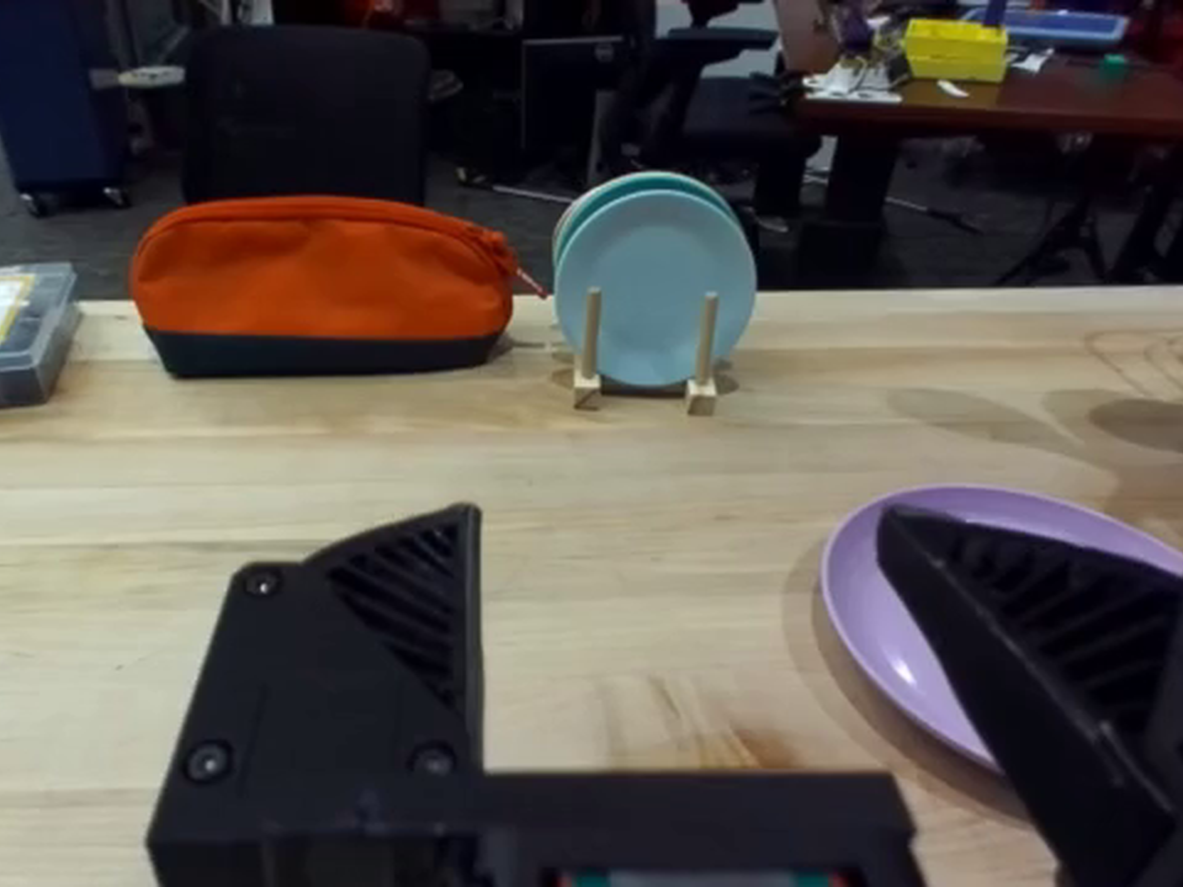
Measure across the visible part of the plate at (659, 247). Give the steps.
Real span ≈ 11.4 cm
Edges: (555, 289), (755, 289)
Span in pixels = 755 - 555 = 200 px
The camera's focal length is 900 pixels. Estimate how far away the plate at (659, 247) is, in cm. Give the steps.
Distance from the camera = focal length * real span / span in pixels = 900 * 11.4 / 200 = 51.3 cm
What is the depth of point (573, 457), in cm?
50.2
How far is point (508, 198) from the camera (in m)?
3.168
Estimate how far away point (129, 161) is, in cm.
335.2
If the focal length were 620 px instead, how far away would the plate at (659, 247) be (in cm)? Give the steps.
Distance from the camera = focal length * real span / span in pixels = 620 * 11.4 / 200 = 35.3 cm
